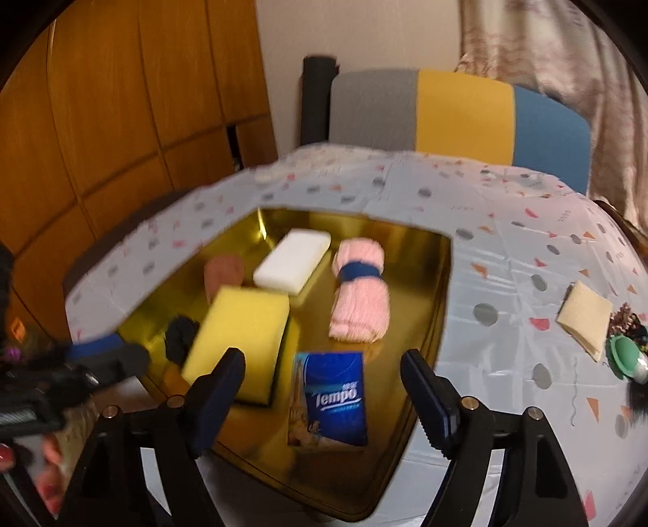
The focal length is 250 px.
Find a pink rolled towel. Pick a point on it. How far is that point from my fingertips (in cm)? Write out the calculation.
Where the fingertips would meet: at (324, 352), depth ~ 12.9 cm
Pink rolled towel: at (359, 295), depth ~ 20.8 cm
Ahead = object depth - fingertip depth = 20.8 - 12.9 = 7.9 cm
Right of the fingertips ~ 3.0 cm
Down from the fingertips ~ -2.6 cm
Distance = sqrt(ahead**2 + right**2 + down**2) = sqrt(7.9**2 + 3.0**2 + (-2.6)**2) = 8.8 cm
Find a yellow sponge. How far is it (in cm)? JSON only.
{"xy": [239, 328], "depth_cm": 20.0}
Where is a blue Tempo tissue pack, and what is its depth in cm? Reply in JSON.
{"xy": [330, 399], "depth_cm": 15.1}
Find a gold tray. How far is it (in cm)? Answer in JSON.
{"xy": [421, 283], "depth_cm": 26.6}
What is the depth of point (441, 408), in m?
0.070
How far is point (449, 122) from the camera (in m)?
0.671
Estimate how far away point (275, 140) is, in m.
1.345
